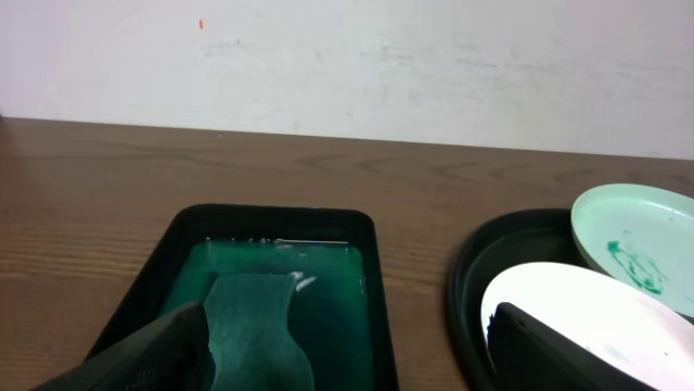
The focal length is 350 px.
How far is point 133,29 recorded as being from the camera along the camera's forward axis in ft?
1.668

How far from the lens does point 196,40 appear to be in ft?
1.695

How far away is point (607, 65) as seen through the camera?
54.1 cm

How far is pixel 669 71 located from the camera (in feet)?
1.789

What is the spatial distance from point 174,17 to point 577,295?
60.3 centimetres

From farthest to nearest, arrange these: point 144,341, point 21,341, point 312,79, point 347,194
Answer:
point 312,79 → point 347,194 → point 21,341 → point 144,341

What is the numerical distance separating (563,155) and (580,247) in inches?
12.63

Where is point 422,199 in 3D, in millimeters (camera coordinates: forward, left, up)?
(461, -95, -4)

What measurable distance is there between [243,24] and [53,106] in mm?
353

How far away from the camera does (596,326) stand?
0.970ft

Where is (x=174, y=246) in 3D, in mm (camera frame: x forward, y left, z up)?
(329, 165, -47)

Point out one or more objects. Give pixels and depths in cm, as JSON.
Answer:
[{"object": "white wall", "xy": [347, 54], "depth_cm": 52.9}]

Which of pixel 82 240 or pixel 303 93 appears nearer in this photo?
pixel 82 240

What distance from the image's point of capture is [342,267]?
0.342 metres

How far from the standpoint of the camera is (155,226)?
0.375 m

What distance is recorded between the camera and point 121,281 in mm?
309

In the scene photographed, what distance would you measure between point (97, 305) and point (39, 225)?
0.152 metres
